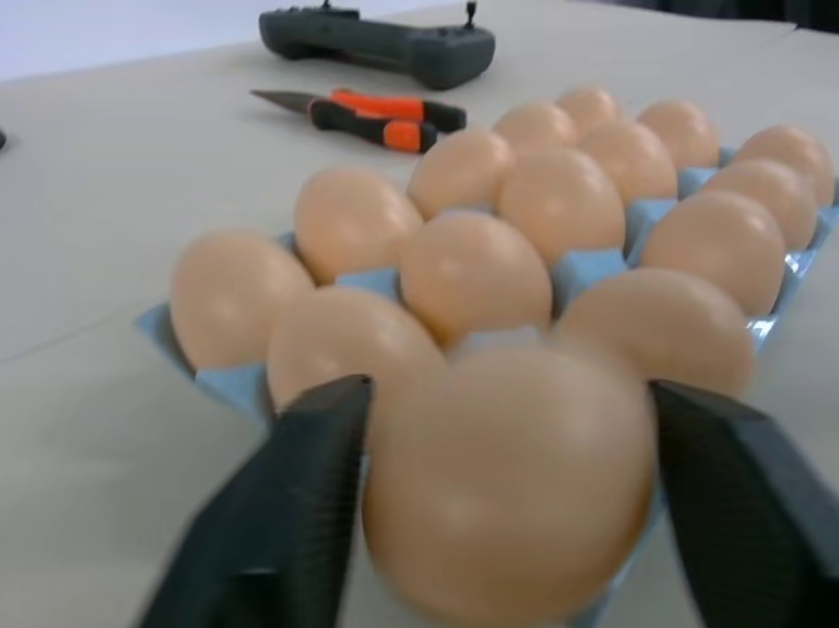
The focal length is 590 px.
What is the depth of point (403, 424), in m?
0.086
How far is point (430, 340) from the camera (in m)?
0.150
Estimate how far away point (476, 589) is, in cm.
7.6
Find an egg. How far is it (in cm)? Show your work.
Pixel: (235, 279)
Opposite edges: (187, 358), (270, 238)
Apparent size = sqrt((270 - 187)^2 + (358 - 238)^2) = 146 px
Real size ≈ 4.2 cm
Distance from the camera = focal length * real size / apparent size = 590 * 4.2 / 146 = 17.0 cm
